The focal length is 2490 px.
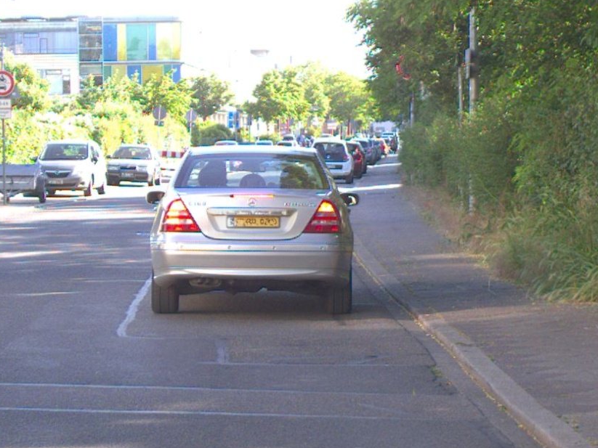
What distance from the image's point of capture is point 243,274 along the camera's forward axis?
64.7 ft

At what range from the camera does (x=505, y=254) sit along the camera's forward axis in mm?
29949

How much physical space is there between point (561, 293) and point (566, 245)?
4.05m

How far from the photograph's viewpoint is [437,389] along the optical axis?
1526 cm

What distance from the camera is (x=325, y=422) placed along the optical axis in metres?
13.4

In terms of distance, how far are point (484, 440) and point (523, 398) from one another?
187cm

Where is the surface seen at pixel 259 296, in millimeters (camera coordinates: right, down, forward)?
(-331, 599, 20766)

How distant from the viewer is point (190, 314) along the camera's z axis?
67.7 ft

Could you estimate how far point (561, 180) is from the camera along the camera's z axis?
25.7m

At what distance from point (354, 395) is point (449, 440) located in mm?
2404

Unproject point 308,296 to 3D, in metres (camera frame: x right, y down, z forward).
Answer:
(0.08, 0.60, 20.75)

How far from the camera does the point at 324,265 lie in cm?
1977

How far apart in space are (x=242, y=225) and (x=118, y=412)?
19.8 ft

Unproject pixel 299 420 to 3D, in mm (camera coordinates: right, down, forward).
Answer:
(-1, 1055, 13544)

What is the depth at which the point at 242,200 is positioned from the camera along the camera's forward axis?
1979cm

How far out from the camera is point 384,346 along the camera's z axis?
704 inches
